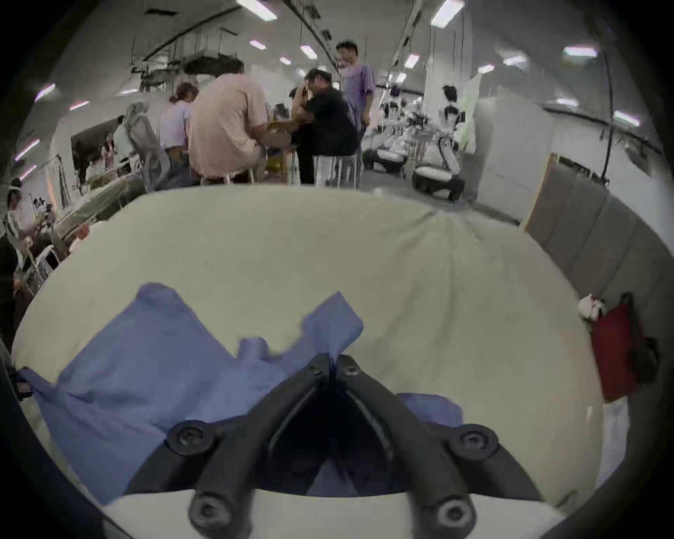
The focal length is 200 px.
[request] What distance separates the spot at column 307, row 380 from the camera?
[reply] Depth: 8.3 cm.
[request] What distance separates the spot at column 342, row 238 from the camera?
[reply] Depth: 41.1 cm.
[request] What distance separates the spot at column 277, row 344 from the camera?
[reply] Depth: 22.0 cm.
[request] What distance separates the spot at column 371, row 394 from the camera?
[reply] Depth: 7.1 cm.
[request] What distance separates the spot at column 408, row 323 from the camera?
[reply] Depth: 25.5 cm.
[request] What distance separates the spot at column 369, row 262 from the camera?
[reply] Depth: 35.2 cm.
